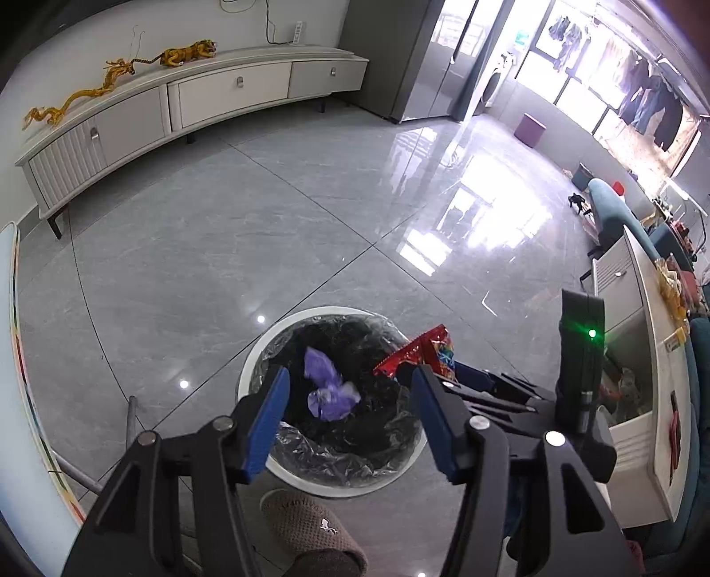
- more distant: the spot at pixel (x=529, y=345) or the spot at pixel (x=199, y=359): The spot at pixel (x=529, y=345)
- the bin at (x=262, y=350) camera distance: 13 inches
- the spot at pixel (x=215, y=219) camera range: 30 inches
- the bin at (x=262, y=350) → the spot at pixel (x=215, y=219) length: 25 inches
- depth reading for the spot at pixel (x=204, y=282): 25 inches
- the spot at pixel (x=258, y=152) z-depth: 39 inches
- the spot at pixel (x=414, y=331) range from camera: 28 inches
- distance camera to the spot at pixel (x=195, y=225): 29 inches
